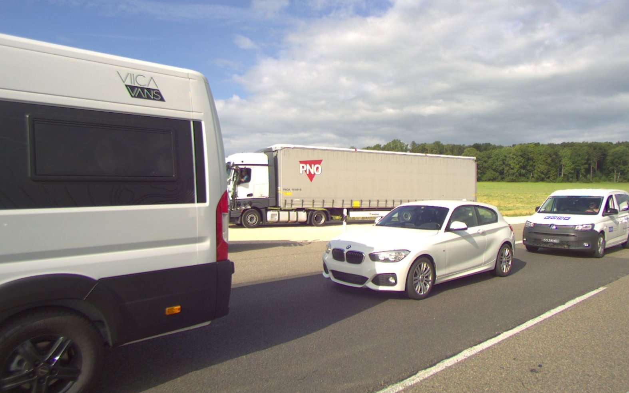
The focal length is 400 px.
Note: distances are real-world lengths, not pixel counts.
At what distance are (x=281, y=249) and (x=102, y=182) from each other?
27.7 feet

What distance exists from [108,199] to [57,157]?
6.43 ft

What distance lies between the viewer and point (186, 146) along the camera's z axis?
3237 mm

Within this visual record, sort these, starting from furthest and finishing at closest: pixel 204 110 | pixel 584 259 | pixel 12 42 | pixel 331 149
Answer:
pixel 331 149
pixel 584 259
pixel 204 110
pixel 12 42

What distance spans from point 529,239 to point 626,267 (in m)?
2.81

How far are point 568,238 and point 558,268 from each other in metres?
1.99

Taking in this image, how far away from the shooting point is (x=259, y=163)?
1965cm

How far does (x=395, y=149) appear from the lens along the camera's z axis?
75.4ft

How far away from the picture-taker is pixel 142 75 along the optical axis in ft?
10.1

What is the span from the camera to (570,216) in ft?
33.3

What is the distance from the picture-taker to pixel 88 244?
2766 millimetres

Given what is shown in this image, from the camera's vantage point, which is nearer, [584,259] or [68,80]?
[68,80]

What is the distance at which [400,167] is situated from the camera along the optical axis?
23.1 metres

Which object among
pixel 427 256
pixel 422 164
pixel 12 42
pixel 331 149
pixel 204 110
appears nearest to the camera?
pixel 12 42

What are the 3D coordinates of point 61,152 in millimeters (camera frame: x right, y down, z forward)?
(-2696, -450, 4275)

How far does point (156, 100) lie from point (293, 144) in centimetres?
1730

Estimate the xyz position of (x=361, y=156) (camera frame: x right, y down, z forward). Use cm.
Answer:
(266, -216, 2205)

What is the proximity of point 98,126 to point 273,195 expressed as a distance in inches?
675

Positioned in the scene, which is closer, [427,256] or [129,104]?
[129,104]

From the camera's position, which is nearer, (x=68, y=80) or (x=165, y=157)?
(x=68, y=80)

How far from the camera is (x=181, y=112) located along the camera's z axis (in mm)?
3227

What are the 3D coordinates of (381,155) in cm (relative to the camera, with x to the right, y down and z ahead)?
(380, -227, 2256)

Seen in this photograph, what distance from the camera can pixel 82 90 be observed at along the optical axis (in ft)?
9.20
